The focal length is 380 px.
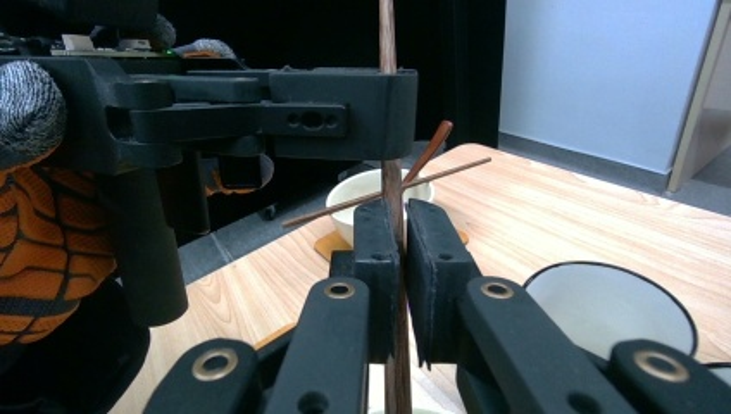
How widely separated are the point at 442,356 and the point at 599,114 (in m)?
1.684

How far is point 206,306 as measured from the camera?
41.6 centimetres

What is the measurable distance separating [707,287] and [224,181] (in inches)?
15.95

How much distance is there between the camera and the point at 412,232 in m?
0.092

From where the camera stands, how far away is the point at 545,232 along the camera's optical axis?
0.422 metres

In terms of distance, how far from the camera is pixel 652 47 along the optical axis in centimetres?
121.5

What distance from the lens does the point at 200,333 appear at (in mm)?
383

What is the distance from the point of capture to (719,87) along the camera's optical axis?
115.5 cm

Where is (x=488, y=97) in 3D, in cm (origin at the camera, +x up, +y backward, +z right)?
(43.9, -150.3, 50.0)

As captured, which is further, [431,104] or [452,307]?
[431,104]

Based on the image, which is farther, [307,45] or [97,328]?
[307,45]

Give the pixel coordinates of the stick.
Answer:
[388, 52]

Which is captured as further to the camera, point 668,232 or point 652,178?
point 652,178

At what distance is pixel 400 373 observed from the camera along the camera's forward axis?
8.1cm

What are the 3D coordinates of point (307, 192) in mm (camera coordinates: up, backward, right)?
(64, -1684, -254)

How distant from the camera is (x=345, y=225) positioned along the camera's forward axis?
15.32 inches

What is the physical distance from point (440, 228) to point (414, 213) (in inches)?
0.44

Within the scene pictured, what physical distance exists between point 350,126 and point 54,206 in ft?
0.409
